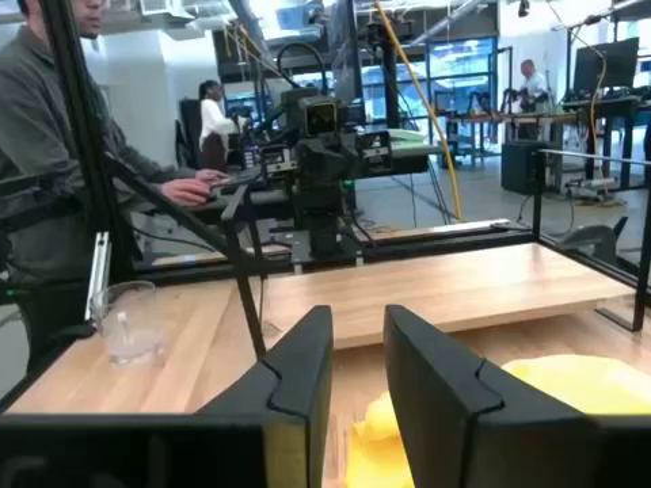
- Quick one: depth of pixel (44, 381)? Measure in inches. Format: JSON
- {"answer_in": 19.4}
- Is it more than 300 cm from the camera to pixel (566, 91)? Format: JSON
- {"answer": true}
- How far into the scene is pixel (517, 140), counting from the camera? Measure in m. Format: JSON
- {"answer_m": 4.049}
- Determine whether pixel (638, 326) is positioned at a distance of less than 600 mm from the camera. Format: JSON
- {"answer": true}
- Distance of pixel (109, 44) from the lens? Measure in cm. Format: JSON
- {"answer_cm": 358.5}
